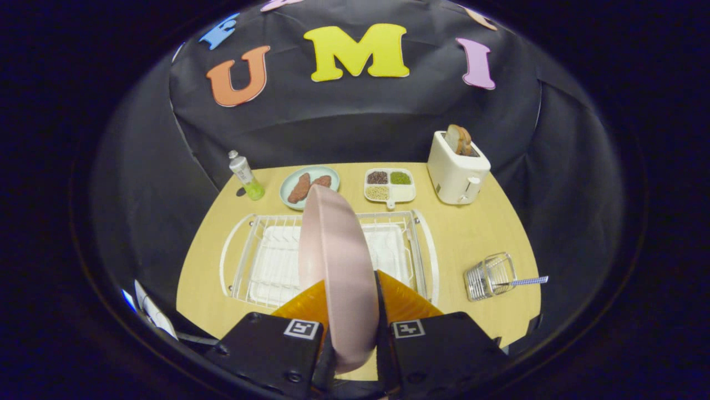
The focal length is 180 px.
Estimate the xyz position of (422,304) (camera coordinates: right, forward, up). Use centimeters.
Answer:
(3.8, 8.6, -6.8)

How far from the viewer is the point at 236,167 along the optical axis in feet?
1.435

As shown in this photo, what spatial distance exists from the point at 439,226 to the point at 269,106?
2.560 ft

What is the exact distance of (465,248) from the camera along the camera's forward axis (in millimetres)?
402

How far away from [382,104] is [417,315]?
70.3 cm

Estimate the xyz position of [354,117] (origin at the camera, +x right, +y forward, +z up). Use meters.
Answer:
(-0.021, 0.612, 0.385)

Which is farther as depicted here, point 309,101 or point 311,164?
point 311,164

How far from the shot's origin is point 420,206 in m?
0.523

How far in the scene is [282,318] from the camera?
0.065 meters

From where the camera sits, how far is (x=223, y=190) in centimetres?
65.5

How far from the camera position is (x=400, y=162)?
2.555 feet

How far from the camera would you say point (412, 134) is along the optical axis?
2.182 ft

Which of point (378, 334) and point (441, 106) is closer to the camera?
point (378, 334)

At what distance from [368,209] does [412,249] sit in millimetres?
195

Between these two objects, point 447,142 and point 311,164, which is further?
point 311,164

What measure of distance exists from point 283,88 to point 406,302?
76.4cm

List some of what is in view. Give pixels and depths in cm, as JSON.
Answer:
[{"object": "dish rack", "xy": [266, 261], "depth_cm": 39.4}]

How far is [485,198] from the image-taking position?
54.1cm
